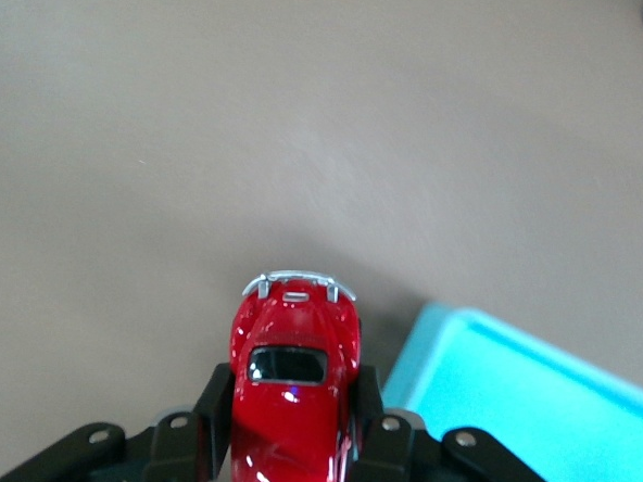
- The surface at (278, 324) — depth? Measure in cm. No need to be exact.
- approximately 14 cm
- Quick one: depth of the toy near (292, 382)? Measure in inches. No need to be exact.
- approximately 5 in
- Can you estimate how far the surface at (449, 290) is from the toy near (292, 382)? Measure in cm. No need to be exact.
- approximately 20 cm
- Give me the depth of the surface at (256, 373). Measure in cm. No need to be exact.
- approximately 13 cm
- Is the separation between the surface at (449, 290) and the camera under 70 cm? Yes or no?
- yes
